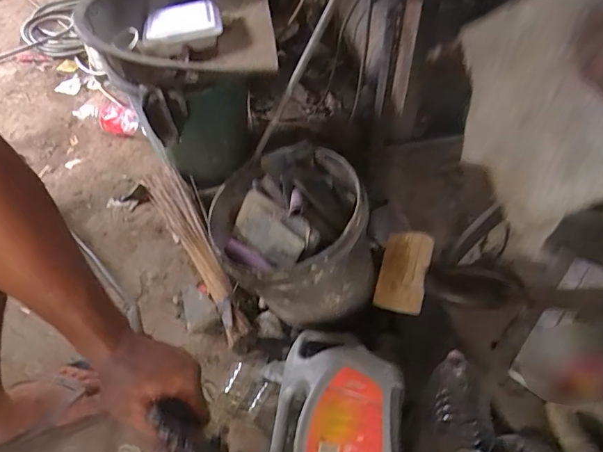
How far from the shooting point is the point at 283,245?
0.688 meters

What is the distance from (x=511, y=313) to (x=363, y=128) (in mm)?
618

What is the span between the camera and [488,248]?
80.0 centimetres

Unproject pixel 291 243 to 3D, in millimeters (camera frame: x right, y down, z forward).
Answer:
(-16, 26, 681)

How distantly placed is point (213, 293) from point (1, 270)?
0.524 meters

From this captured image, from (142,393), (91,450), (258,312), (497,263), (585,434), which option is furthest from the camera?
(258,312)

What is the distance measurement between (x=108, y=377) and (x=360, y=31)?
34.08 inches

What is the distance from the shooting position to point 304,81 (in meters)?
1.417

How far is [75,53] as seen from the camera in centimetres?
154.1

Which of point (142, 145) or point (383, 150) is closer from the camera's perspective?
point (383, 150)

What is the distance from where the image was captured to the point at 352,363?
2.225 ft

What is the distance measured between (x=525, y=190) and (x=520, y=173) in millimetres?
21

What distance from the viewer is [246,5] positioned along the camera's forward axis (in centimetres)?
100.1

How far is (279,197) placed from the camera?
2.419 feet

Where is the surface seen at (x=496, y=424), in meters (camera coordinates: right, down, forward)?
(0.280, 0.285, 0.637)

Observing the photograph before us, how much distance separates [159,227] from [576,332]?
863 millimetres

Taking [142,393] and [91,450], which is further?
[91,450]

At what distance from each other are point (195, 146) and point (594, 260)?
3.367 feet

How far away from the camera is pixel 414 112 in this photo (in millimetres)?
940

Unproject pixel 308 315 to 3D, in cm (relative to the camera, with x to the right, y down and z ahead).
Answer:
(1.2, 15.2, 75.1)

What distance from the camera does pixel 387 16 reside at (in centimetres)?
86.8

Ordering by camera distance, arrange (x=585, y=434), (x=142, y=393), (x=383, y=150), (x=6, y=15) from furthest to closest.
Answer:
1. (x=6, y=15)
2. (x=383, y=150)
3. (x=585, y=434)
4. (x=142, y=393)

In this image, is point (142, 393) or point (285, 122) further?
point (285, 122)
